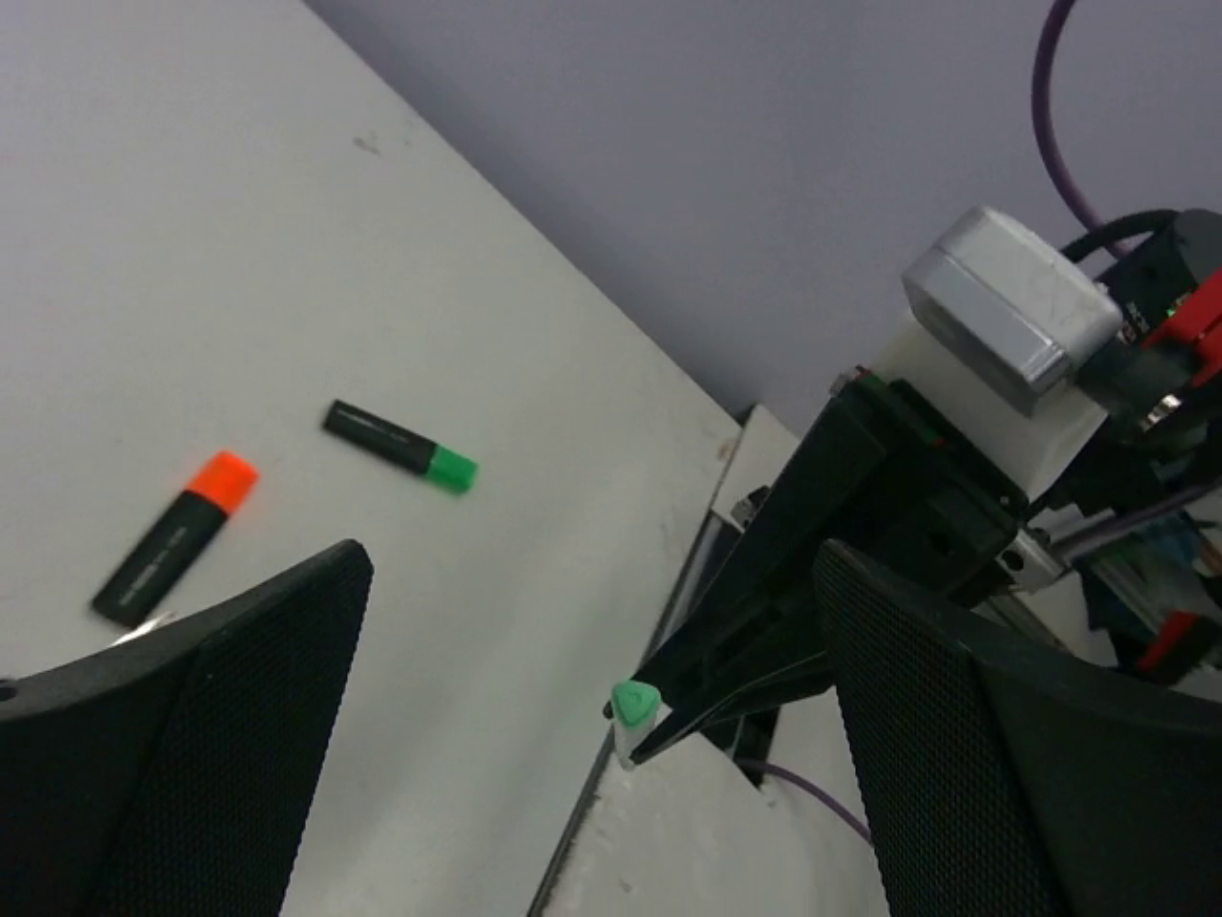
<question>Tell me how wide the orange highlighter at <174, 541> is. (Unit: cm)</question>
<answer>2.7 cm.</answer>
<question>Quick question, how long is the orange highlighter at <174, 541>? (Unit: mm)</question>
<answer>107 mm.</answer>
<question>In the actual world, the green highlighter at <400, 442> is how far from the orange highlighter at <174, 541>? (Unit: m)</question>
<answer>0.152 m.</answer>
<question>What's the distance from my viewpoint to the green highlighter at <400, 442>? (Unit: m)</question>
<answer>0.491 m.</answer>
